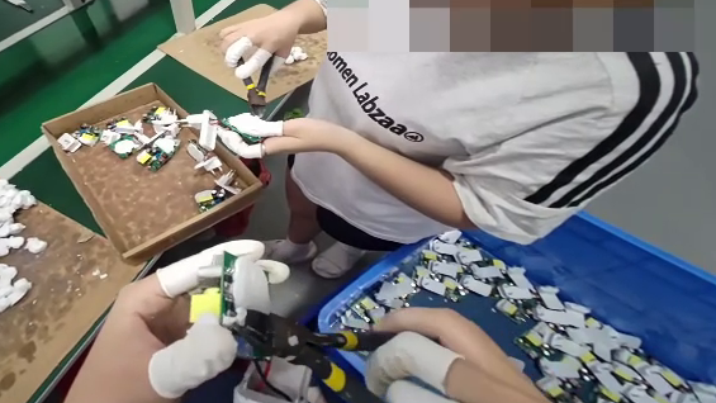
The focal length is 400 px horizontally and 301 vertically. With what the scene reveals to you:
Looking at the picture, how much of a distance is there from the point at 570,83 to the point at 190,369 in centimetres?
35.5

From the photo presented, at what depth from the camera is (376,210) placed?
0.636 m

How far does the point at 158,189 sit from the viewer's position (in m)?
0.669

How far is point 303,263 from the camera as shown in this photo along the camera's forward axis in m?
1.487

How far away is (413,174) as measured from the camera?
45.9 centimetres

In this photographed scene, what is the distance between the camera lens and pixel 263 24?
418 mm

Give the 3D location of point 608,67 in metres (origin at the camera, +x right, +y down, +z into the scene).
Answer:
(0.174, -0.132, 0.342)

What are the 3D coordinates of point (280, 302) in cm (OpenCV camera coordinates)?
(-24.5, 38.8, 135.9)

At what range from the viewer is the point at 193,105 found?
0.912 meters

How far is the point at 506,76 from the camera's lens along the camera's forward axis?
373mm

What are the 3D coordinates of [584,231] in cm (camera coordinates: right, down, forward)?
(35.3, 4.3, 90.4)

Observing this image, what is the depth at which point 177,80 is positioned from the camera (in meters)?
0.882

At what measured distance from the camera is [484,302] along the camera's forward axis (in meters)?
1.122
